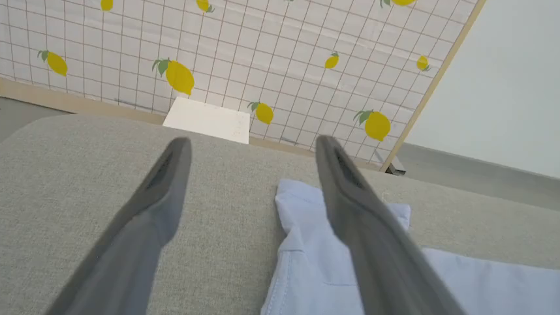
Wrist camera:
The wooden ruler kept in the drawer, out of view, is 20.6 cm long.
- Which of the spot at pixel <282, 199> and the spot at pixel <448, 207> is at the greater distance from the camera? Return JSON.
- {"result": "spot at pixel <448, 207>"}
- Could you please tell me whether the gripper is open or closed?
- It is open.
- Would you say the spot at pixel <552, 295> lies more than 80 cm from where the camera is? Return JSON.
- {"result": false}
- Could you estimate how far the spot at pixel <529, 233> is from the camera, in cm? Round it. Return JSON.
- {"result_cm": 44}
- Where along the depth axis is the garment near <508, 312>, counting from the camera, in cm? Round it. Return JSON.
- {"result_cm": 31}
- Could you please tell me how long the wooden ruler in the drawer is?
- The wooden ruler is 20.6 cm long.
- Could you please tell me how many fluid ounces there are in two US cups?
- 16 fluid ounces
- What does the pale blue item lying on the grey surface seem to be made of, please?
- Fabric
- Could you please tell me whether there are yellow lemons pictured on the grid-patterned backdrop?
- Yes, there are yellow lemons on the grid-patterned backdrop.
